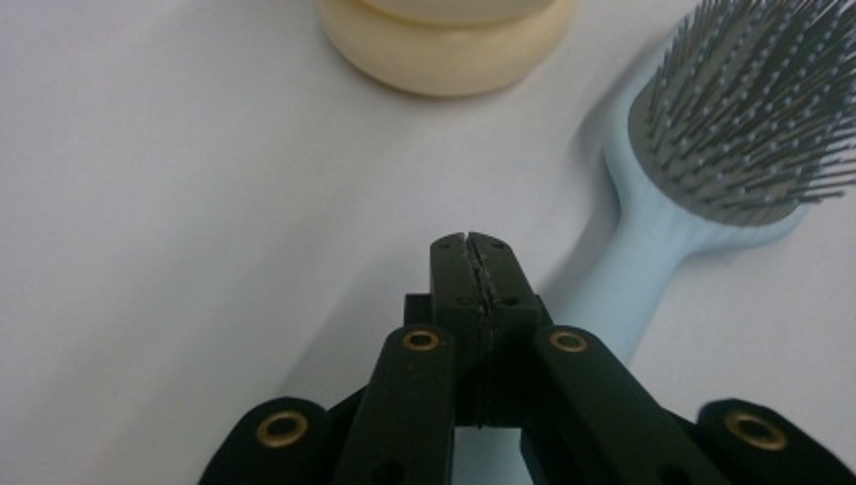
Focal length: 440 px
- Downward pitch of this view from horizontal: 68 deg
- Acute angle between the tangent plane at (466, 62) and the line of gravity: 11 deg
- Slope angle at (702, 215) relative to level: 24 deg
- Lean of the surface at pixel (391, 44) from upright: 11 deg
